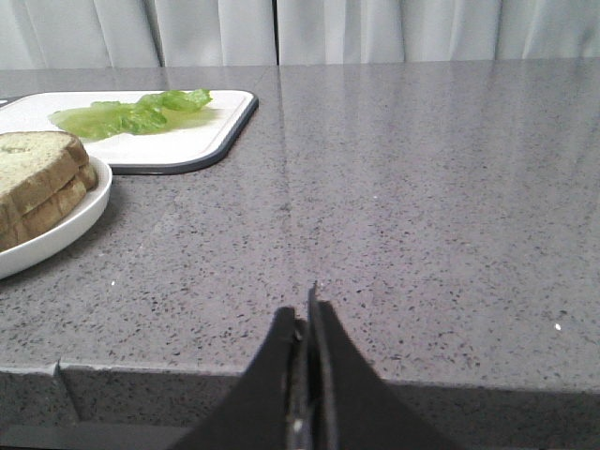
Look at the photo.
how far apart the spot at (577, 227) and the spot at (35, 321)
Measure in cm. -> about 31.3 centimetres
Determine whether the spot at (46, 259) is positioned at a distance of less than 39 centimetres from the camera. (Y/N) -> Y
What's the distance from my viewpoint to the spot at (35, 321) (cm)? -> about 23.3 centimetres
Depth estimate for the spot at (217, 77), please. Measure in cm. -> about 70.0 centimetres
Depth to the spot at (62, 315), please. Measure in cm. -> about 23.6 centimetres
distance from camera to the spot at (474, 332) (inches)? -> about 8.4 inches
